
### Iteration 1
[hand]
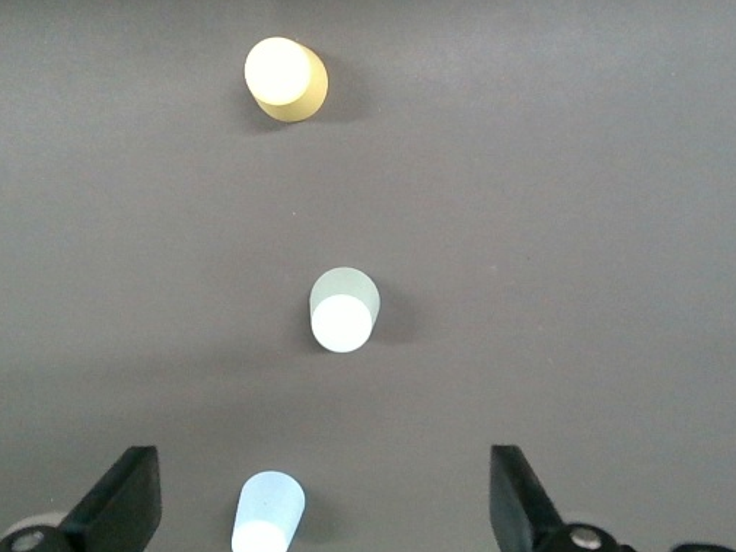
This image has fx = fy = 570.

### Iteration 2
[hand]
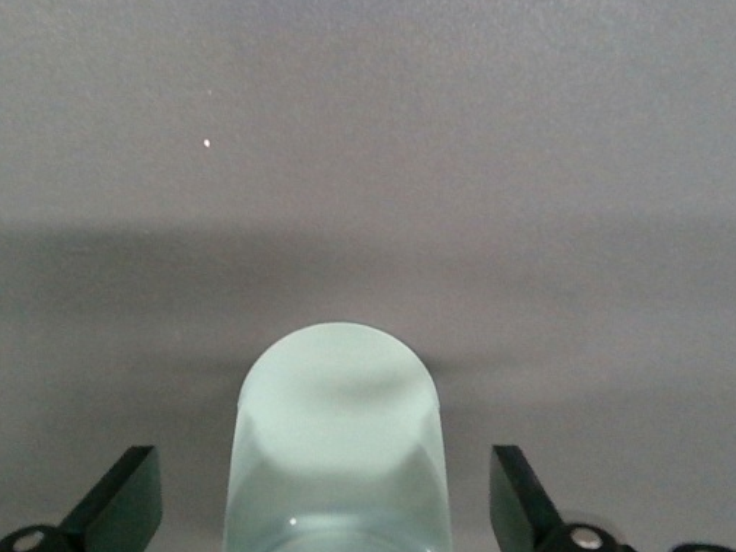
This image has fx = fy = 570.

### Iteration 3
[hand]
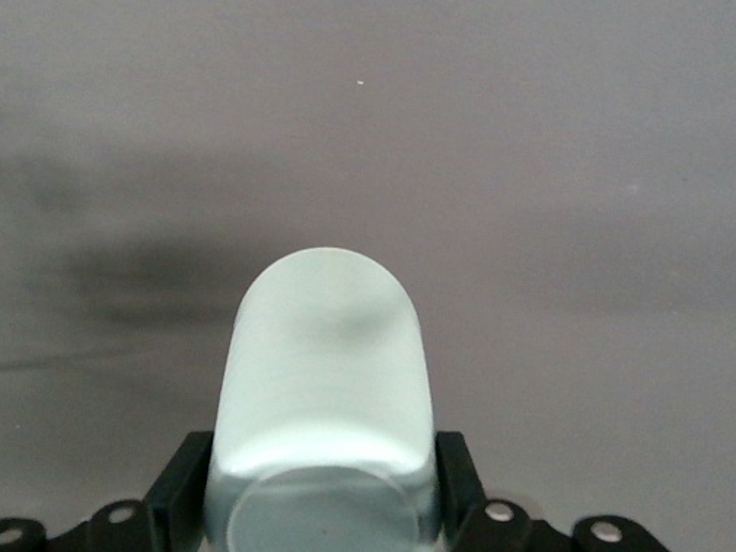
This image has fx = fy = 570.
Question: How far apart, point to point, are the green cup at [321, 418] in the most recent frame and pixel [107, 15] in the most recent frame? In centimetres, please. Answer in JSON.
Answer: {"estimate_cm": 35.6}


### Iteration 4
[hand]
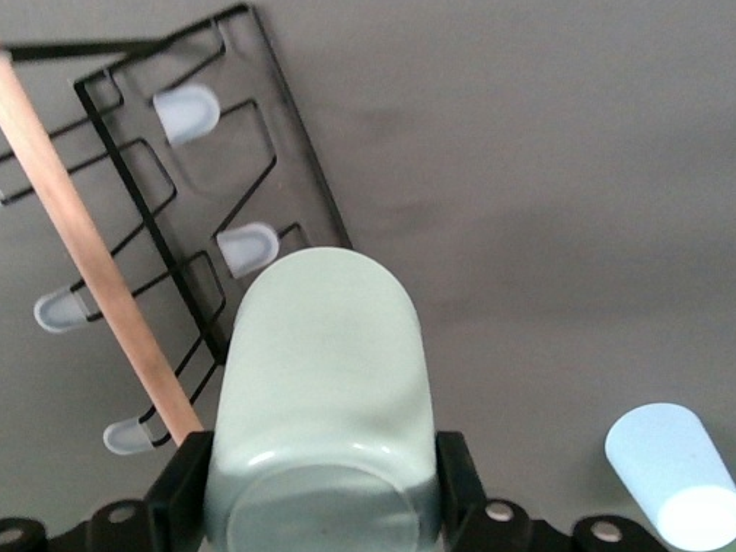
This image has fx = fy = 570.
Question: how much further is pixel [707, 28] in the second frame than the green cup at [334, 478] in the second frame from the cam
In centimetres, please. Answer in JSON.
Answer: {"estimate_cm": 5.0}


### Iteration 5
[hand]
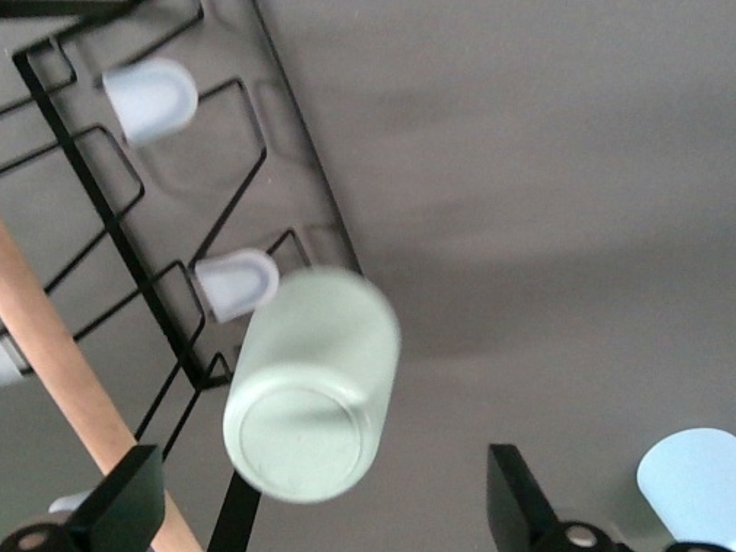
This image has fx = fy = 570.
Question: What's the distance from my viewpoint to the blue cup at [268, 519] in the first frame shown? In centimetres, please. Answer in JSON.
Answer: {"estimate_cm": 57.8}

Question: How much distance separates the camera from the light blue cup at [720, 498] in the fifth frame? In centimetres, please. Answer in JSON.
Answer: {"estimate_cm": 34.9}

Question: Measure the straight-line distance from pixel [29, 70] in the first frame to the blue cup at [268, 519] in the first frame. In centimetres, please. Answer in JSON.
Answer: {"estimate_cm": 52.0}

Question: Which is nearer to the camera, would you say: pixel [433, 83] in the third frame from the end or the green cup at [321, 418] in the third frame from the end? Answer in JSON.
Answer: {"estimate": "green cup at [321, 418] in the third frame from the end"}

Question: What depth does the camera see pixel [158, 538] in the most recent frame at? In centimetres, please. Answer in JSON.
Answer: {"estimate_cm": 20.1}

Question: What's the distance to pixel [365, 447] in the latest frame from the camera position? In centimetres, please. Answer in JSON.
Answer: {"estimate_cm": 22.8}

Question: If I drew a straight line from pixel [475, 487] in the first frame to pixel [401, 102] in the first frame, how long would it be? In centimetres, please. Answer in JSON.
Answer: {"estimate_cm": 43.6}

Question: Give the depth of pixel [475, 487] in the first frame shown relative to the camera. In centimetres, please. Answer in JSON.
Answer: {"estimate_cm": 65.3}

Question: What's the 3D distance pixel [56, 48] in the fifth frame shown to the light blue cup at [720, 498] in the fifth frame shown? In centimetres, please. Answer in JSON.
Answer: {"estimate_cm": 46.1}

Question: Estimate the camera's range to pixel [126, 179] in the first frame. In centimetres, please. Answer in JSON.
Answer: {"estimate_cm": 58.0}

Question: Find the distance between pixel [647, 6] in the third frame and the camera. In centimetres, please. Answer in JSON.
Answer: {"estimate_cm": 36.9}

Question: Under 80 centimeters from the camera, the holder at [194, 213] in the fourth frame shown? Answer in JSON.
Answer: {"estimate": true}

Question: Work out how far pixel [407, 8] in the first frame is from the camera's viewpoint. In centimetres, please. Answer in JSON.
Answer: {"estimate_cm": 54.8}

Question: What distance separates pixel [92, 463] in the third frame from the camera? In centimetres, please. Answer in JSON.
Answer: {"estimate_cm": 53.8}

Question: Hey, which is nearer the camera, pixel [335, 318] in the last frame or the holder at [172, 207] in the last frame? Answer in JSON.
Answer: {"estimate": "pixel [335, 318] in the last frame"}

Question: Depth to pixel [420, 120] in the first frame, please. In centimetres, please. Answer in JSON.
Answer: {"estimate_cm": 57.0}

